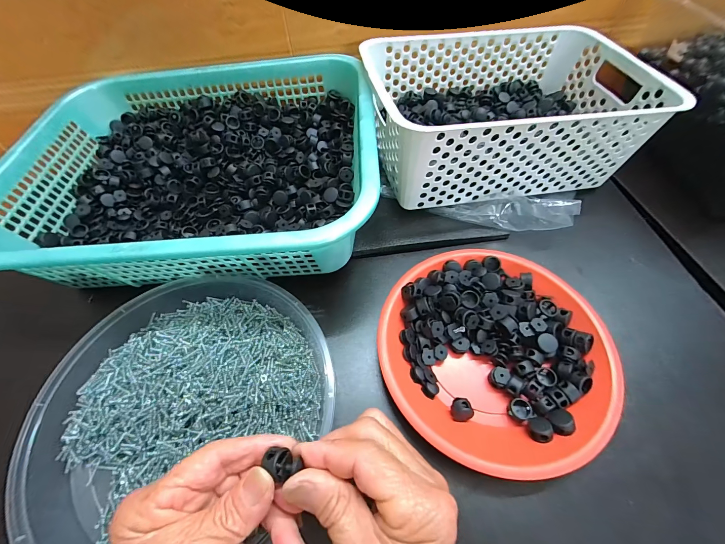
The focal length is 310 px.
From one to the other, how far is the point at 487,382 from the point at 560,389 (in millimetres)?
55

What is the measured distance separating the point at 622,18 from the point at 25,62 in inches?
32.08

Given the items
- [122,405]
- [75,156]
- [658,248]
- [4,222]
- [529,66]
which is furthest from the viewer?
[529,66]

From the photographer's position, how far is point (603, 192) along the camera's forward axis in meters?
0.389

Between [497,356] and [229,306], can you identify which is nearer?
[497,356]

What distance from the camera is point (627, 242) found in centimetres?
35.6

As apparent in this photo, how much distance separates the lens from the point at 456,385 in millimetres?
276

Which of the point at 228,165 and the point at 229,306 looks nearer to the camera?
the point at 229,306

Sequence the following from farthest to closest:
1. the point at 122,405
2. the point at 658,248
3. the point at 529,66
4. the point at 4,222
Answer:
the point at 529,66 → the point at 658,248 → the point at 4,222 → the point at 122,405

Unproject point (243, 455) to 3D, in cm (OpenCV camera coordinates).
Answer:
(-6.9, 10.6, 18.0)

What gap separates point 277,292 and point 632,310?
1.131 ft

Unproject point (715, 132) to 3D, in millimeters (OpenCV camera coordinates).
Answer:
(392, -155, 345)

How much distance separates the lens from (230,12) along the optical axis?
37.0 centimetres

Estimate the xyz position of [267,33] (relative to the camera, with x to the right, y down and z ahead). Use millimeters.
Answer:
(-120, -302, 394)

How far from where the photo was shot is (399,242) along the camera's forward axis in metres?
0.351

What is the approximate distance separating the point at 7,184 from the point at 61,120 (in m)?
0.112

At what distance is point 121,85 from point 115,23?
67 millimetres

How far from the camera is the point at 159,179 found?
15.12 inches

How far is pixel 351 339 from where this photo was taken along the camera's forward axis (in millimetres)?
306

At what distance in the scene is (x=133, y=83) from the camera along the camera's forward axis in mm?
409

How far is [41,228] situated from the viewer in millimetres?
338

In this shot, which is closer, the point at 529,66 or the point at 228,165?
the point at 228,165

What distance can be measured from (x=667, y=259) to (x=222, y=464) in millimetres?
457
